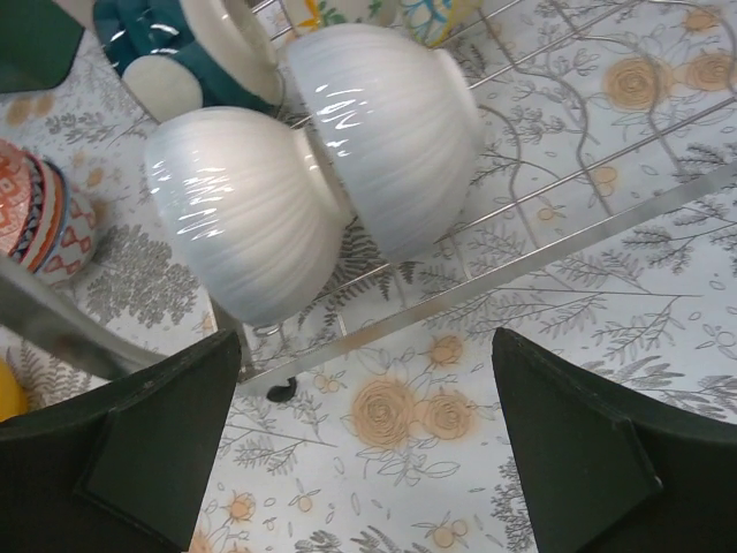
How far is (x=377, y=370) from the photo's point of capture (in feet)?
0.96

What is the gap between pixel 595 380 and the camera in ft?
0.32

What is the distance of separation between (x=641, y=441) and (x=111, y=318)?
0.41 metres

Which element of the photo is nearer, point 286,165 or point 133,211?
point 286,165

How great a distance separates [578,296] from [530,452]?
0.573 ft

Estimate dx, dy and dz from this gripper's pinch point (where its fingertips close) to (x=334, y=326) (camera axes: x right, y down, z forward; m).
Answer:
(-0.022, 0.012, 0.162)

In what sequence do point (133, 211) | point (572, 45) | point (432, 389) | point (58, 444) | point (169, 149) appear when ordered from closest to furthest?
point (58, 444) → point (169, 149) → point (432, 389) → point (572, 45) → point (133, 211)

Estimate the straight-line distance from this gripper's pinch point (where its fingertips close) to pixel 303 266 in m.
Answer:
0.07

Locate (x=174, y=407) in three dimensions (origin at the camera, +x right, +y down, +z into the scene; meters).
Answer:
(-0.043, 0.028, 0.100)

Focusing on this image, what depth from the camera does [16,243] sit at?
0.32 metres

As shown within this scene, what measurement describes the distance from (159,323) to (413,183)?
0.884 ft

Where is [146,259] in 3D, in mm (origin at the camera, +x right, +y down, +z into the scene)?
(-189, -19, 384)

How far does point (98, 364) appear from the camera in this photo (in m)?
0.18

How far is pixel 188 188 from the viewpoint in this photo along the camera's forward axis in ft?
0.61

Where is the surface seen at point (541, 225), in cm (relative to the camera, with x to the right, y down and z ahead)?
(10.8, -3.5, 28.3)

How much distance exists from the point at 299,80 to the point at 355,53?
2.5 centimetres

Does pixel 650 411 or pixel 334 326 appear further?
pixel 334 326

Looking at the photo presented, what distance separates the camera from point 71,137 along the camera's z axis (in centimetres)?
46.0

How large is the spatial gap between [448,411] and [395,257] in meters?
0.12

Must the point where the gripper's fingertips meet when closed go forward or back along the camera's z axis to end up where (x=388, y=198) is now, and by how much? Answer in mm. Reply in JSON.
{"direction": "forward", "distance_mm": 32}

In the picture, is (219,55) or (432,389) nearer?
(219,55)

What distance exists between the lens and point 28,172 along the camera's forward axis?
0.33 metres

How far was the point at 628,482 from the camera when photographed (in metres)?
0.07

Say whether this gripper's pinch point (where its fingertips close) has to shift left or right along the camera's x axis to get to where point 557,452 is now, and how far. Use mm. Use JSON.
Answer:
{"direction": "right", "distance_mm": 42}

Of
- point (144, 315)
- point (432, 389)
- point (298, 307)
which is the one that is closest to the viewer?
point (298, 307)

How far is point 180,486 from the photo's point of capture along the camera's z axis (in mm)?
103

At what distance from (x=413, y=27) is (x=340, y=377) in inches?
9.49
